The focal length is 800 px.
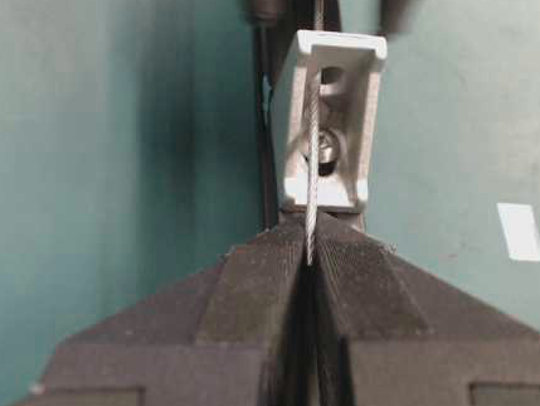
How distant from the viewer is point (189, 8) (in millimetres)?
237

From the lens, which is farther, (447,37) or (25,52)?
(447,37)

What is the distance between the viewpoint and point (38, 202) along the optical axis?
0.20m

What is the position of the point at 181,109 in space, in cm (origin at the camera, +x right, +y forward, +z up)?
(-2.4, 22.0, 2.6)

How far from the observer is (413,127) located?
235 millimetres

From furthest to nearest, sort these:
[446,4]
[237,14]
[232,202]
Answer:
1. [446,4]
2. [237,14]
3. [232,202]

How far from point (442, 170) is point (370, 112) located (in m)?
0.07

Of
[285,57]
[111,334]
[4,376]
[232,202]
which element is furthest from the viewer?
[232,202]

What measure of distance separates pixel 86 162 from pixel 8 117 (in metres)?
0.02

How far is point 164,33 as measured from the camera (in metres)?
0.23

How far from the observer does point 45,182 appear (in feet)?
0.66

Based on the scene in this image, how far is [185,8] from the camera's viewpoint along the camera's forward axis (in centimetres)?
23.6

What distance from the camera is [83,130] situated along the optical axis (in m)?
0.21

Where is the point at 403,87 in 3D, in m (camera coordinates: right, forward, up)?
(0.040, 0.241, 0.035)

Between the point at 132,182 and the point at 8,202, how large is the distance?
1.22 inches

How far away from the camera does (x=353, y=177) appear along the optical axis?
0.17 meters

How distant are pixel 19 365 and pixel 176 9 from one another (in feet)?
0.47

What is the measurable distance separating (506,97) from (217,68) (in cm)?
9.1

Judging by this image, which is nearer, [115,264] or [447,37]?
[115,264]

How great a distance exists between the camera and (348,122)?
0.18 meters

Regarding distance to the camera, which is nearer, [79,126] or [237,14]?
[79,126]

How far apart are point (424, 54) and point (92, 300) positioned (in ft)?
0.48

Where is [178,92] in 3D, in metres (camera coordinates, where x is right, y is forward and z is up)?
(-0.025, 0.223, 0.031)
